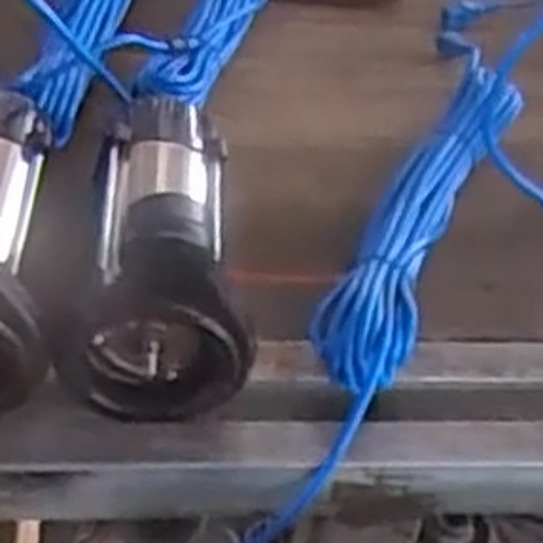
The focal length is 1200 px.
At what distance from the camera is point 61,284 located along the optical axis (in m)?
1.024

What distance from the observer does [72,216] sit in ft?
3.303

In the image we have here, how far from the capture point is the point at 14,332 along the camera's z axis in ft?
2.400

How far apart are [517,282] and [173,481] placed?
321 mm

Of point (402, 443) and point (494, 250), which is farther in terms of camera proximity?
point (494, 250)

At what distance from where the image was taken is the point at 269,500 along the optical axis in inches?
31.42

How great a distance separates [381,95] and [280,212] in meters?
0.199

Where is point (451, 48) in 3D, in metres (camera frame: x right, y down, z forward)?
(0.170, -0.210, 1.117)

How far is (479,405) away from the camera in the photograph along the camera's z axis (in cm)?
85.2

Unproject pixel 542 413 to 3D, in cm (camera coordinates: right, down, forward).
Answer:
(19.0, 9.9, 84.7)

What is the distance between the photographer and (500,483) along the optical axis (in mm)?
812

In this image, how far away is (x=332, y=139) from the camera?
1026 mm

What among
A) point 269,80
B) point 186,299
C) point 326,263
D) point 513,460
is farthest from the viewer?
point 269,80

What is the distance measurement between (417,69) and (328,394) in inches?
16.47

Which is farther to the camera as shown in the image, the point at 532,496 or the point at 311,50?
the point at 311,50

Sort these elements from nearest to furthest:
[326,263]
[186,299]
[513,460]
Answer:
[186,299] < [513,460] < [326,263]

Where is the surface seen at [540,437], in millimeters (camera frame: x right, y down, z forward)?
(180, 111, 810)

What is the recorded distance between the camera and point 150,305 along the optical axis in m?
0.737

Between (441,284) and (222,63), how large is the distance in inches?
11.30

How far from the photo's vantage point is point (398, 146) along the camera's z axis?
3.290 ft

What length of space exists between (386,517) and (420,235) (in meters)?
0.198

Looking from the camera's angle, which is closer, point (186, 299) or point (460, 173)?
point (186, 299)

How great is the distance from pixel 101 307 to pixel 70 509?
0.454 feet
